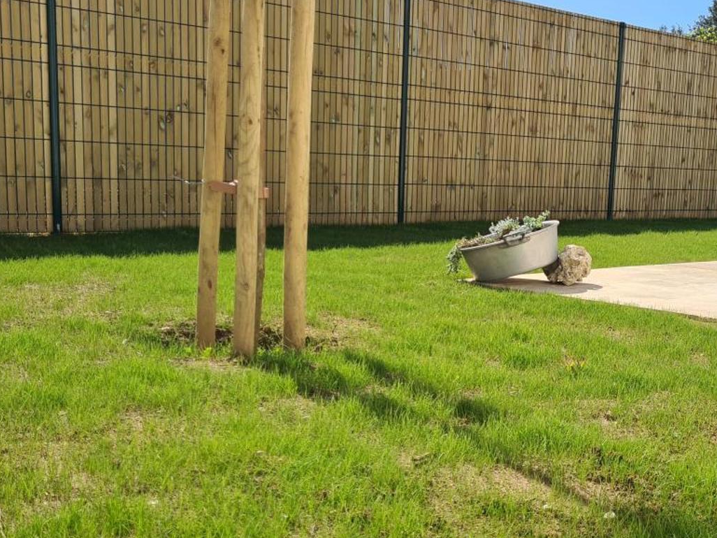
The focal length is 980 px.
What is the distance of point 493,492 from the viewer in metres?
2.36

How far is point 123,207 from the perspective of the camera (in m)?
7.74

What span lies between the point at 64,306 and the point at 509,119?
670 cm

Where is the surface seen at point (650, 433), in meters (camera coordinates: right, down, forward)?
(0.89, 0.50, 2.88)

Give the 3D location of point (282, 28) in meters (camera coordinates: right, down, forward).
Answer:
(-0.60, -1.96, 8.31)

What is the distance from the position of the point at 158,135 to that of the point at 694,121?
7820 mm

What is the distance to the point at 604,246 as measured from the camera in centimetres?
876

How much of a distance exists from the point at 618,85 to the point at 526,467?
962 cm

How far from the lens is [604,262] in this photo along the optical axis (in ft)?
24.7

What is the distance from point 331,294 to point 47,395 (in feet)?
7.46

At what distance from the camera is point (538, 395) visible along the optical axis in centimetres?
326

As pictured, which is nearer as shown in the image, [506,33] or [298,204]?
[298,204]

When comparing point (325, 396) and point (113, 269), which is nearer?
point (325, 396)

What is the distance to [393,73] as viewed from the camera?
9.28 metres

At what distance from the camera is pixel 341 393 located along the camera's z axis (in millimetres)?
3217

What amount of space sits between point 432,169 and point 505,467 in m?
7.34

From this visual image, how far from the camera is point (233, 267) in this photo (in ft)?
18.3

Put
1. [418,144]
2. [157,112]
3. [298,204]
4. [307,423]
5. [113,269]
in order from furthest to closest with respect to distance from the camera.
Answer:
[418,144]
[157,112]
[113,269]
[298,204]
[307,423]

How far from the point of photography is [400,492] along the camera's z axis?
7.60 feet

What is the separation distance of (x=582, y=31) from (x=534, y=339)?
7.58 m

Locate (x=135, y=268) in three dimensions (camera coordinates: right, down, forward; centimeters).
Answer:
(-125, 1, 572)

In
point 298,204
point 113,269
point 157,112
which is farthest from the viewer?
point 157,112

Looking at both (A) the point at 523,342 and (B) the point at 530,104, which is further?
(B) the point at 530,104
